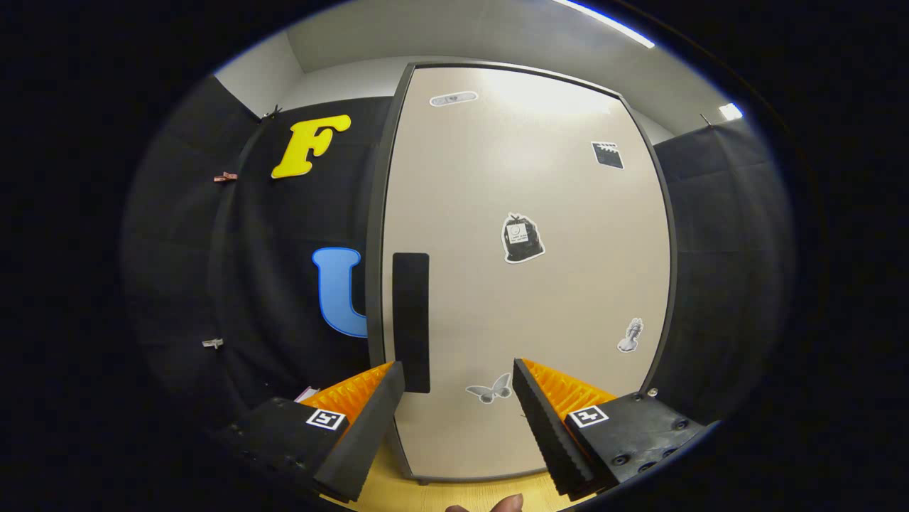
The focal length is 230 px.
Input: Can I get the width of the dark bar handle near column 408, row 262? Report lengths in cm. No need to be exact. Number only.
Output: 3
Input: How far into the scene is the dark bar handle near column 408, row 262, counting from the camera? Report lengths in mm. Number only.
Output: 196
